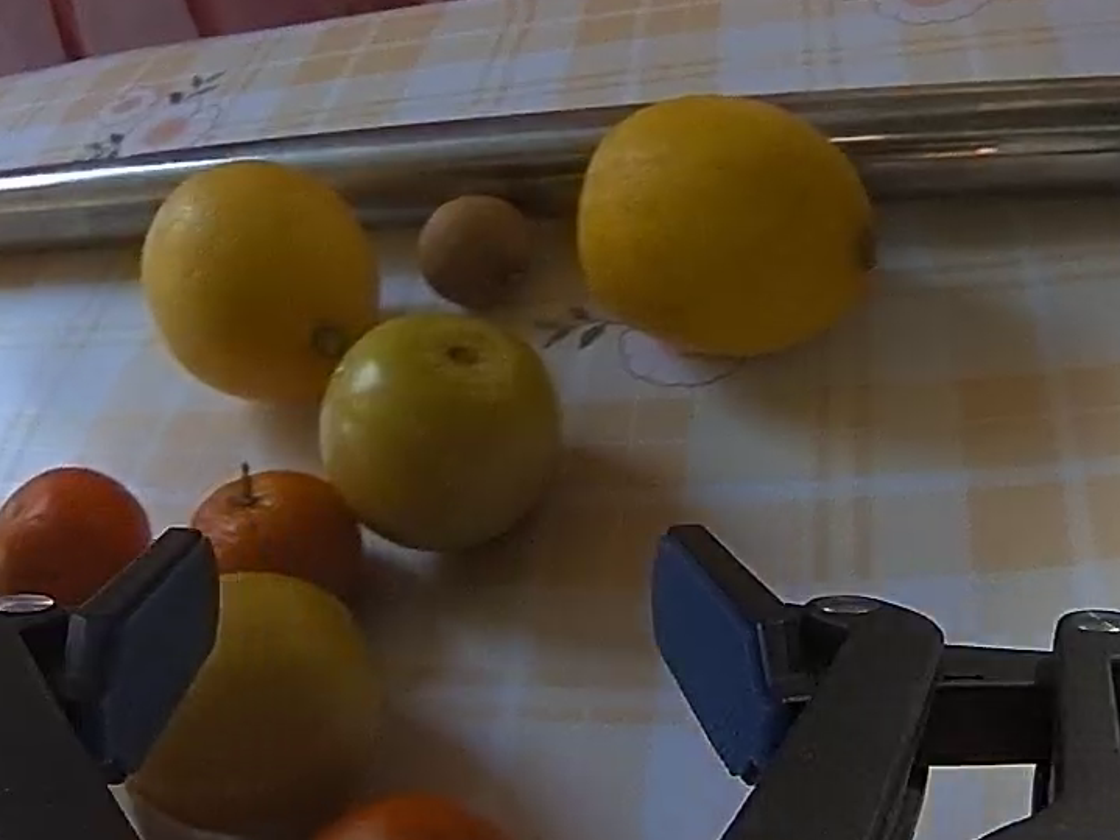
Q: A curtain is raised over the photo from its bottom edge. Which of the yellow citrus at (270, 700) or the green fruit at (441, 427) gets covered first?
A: the yellow citrus
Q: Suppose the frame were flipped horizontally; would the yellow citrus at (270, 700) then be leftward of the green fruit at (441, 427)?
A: no
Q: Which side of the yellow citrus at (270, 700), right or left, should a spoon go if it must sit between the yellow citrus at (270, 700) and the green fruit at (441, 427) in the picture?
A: right
